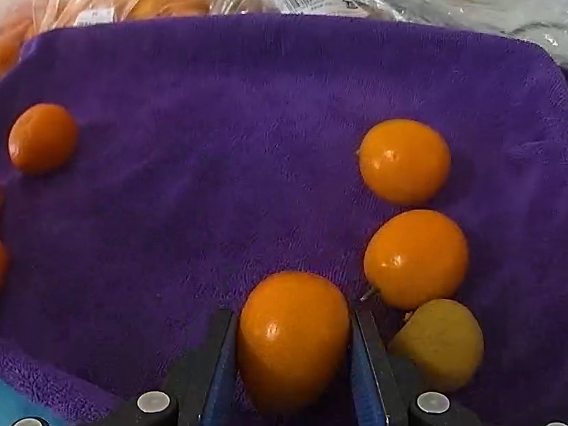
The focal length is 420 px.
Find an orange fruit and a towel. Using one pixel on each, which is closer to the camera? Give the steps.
Orange fruit: pixel (294, 319), depth ≈ 10.5 cm
Towel: pixel (210, 173), depth ≈ 18.6 cm
Compare the depths: 10.5 < 18.6
Closer to the camera: orange fruit
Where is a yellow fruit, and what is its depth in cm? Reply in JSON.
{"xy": [439, 337], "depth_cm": 10.5}
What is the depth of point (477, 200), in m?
0.158
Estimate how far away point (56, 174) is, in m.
0.202
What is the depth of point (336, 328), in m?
0.108
